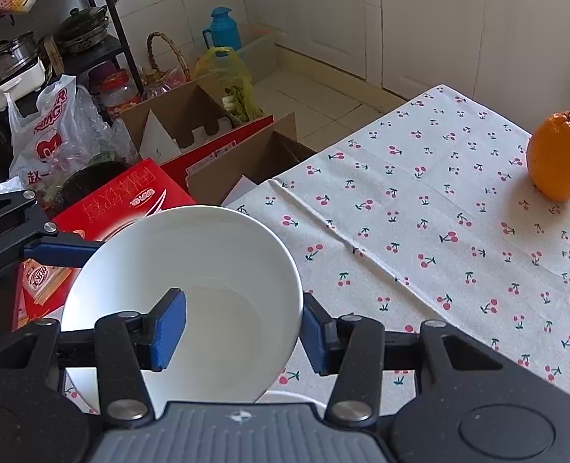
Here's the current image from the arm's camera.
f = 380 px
the spot at (492,307) depth value ... 28.2 cm
the spot at (269,162) depth value ... 87.1 cm
the spot at (62,145) depth value ... 99.9 cm
the spot at (476,11) depth value ... 83.8 cm
the spot at (69,23) depth value ... 110.1 cm
the spot at (403,234) depth value ... 33.8 cm
